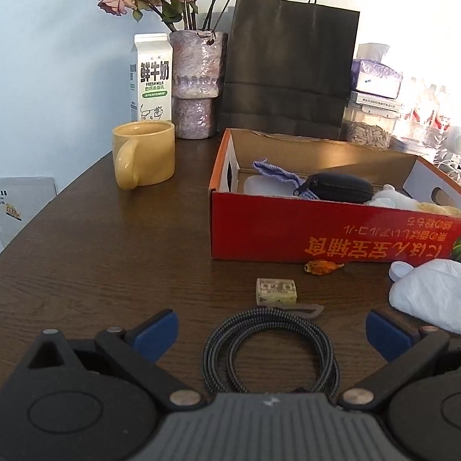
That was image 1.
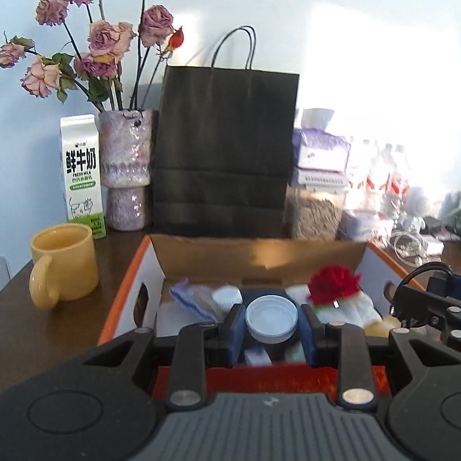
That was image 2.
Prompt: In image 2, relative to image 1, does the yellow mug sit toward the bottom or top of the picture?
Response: bottom

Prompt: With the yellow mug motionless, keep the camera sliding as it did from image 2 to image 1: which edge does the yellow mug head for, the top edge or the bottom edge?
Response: the top edge

